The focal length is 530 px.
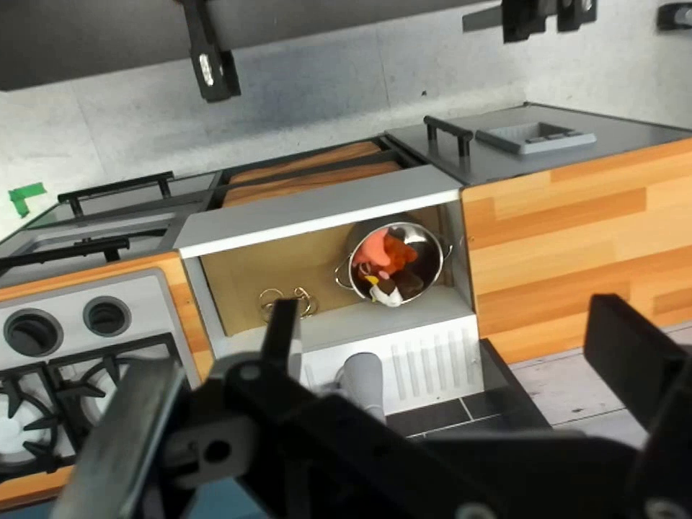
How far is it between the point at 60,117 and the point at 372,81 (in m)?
0.64

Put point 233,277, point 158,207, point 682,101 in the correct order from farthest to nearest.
point 682,101
point 158,207
point 233,277

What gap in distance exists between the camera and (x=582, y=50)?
114.4 centimetres

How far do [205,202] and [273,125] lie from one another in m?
0.36

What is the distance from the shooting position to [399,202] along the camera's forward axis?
621 millimetres

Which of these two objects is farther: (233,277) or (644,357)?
(233,277)

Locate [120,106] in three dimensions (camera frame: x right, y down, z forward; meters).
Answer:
(-0.455, -0.310, 1.079)

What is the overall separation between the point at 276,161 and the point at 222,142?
130mm

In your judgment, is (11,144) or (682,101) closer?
(11,144)

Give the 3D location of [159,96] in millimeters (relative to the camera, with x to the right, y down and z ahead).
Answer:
(-378, -330, 1082)

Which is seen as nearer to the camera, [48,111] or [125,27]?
[125,27]

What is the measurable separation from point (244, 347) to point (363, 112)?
0.64 meters

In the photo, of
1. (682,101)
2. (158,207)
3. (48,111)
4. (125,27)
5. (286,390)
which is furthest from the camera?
(682,101)

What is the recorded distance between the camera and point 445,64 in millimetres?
1130

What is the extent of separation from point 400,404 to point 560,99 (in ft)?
2.77

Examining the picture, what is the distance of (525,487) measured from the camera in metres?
0.08

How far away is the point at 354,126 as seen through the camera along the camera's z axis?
1154mm

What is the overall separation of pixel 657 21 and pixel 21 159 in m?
1.37

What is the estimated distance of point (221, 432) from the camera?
0.10m

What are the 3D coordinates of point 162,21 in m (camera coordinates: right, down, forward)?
(-0.130, -0.169, 0.377)

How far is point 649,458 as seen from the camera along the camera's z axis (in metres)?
0.08

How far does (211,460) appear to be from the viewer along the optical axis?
103 mm

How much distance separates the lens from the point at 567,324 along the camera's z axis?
66.3cm
